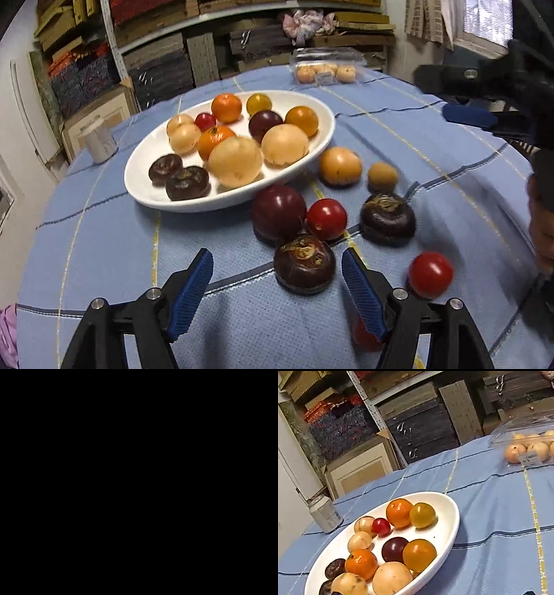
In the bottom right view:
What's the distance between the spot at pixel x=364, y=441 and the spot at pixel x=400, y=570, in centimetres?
Roughly 143 centimetres

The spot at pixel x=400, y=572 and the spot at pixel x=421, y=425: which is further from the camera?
The spot at pixel x=421, y=425

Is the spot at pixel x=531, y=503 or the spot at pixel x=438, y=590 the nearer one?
The spot at pixel x=438, y=590

